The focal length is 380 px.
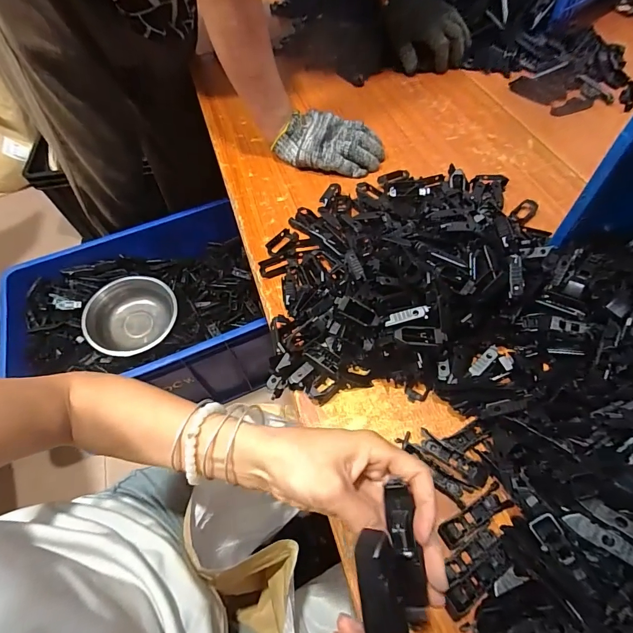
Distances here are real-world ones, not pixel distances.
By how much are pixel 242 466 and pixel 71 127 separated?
0.76 metres

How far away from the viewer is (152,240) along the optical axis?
1.03 m

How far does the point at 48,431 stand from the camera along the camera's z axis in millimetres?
293

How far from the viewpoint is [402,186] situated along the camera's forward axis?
52.7cm

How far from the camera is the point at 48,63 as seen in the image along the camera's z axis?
1.976ft

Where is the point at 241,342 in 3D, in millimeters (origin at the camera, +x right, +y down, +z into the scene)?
(-160, 55, 803)

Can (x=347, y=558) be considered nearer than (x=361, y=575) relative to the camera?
No

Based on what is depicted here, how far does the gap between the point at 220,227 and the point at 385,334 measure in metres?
0.80

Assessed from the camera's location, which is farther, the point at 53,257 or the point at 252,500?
the point at 53,257

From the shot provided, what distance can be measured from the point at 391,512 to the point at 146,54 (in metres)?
0.82

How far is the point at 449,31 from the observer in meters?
0.69

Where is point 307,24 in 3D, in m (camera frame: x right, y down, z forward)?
(-0.020, -0.631, 0.811)

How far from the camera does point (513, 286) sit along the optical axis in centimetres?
38.0

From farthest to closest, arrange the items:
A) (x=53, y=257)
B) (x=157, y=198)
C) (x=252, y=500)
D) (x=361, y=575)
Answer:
(x=157, y=198) > (x=53, y=257) > (x=252, y=500) > (x=361, y=575)

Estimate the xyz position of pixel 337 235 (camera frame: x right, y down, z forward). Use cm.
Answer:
(2.8, -10.7, 49.5)

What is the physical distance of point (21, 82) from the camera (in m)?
0.67

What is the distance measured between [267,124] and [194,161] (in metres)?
0.47

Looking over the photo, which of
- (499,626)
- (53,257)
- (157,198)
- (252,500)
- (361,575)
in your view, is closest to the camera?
(361,575)

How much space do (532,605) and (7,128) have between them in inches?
70.84

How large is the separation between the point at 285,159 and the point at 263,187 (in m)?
0.06

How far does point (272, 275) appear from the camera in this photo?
0.49 m

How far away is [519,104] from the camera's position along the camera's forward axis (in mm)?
664

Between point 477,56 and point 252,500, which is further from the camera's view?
point 477,56
